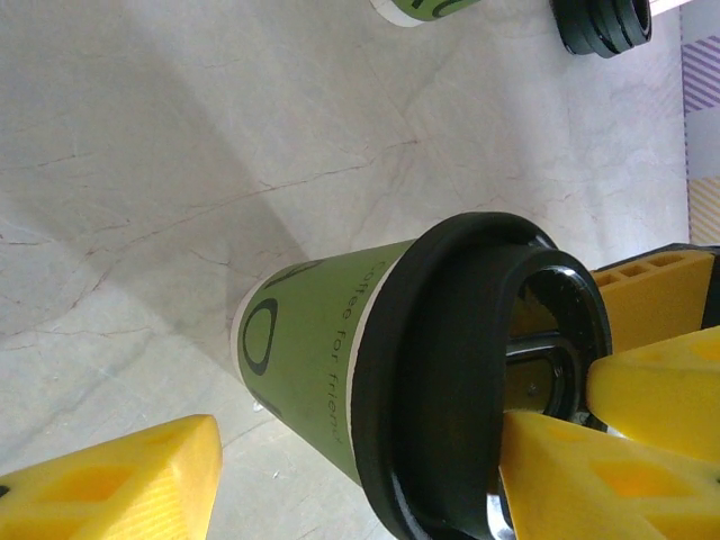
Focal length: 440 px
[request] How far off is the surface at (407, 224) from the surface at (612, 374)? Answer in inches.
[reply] 5.8 in
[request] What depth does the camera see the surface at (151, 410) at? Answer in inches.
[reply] 6.4 in
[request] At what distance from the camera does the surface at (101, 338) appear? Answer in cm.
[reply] 15.4 cm
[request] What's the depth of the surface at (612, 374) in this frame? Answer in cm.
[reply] 11.4 cm
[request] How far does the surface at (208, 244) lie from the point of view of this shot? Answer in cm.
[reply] 17.7 cm
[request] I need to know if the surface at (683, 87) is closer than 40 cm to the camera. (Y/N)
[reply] N
